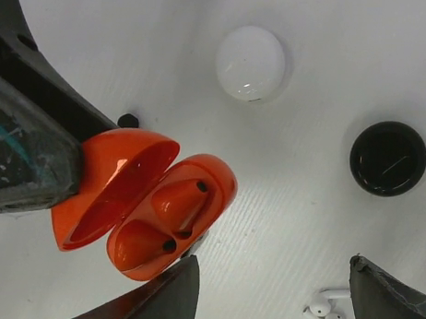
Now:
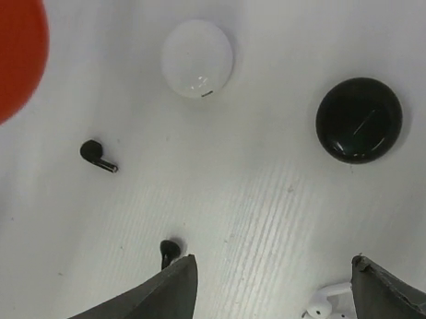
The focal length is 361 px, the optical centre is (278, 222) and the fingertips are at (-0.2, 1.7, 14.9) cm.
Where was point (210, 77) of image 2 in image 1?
[260, 86]
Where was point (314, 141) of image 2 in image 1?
[345, 167]
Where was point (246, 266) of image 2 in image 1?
[261, 260]
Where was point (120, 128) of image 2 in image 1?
[161, 109]
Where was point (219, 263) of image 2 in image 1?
[237, 251]
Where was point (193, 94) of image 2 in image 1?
[241, 97]
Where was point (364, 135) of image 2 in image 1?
[391, 174]
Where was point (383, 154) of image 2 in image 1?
[402, 193]
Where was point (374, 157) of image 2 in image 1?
[394, 194]
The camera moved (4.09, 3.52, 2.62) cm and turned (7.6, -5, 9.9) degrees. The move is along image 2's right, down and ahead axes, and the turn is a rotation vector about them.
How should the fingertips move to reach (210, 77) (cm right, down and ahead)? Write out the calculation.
Same point in image 1: (260, 86)
Lens distortion: small
Without the rotation = (260, 86) rotated by (-7.6, 5, -9.9) degrees = (273, 141)
Parallax in y = 141 - 77 = 64 px
Pixels from centre = 141 - 222 = -81 px
Depth = (focal length * move down - pixels from centre * move ahead) / parallax = (361 * 3.52 - (-81) * 2.62) / 64 = (1270.72 - (-212.22)) / 64 = 1482.94 / 64 = 23.2 cm
Right of the camera = (x - centre x) * depth / focal length = (210 - 278) * 23.2 / 361 = -4.4 cm
Down from the camera = (y - centre y) * depth / focal length = (77 - 222) * 23.2 / 361 = -9.3 cm
From the fingertips = (right, down, depth) - fingertips = (-4.4, -9.3, 23.2) - (-0.2, 1.7, 14.9) = (-4.2, -11.0, 8.3) cm
Between the fingers? no
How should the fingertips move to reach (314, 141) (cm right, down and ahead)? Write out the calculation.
Same point in image 1: (345, 167)
Lens distortion: small
Without the rotation = (345, 167) rotated by (-7.6, 5, -9.9) degrees = (370, 201)
Parallax in y = 201 - 141 = 60 px
Pixels from centre = 201 - 222 = -21 px
Depth = (focal length * move down - pixels from centre * move ahead) / parallax = (361 * 3.52 - (-21) * 2.62) / 60 = (1270.72 - (-55.02)) / 60 = 1325.74 / 60 = 22.1 cm
Right of the camera = (x - centre x) * depth / focal length = (314 - 278) * 22.1 / 361 = 2.2 cm
Down from the camera = (y - centre y) * depth / focal length = (141 - 222) * 22.1 / 361 = -5.0 cm
From the fingertips = (right, down, depth) - fingertips = (2.2, -5.0, 22.1) - (-0.2, 1.7, 14.9) = (2.4, -6.7, 7.2) cm
Between the fingers? no
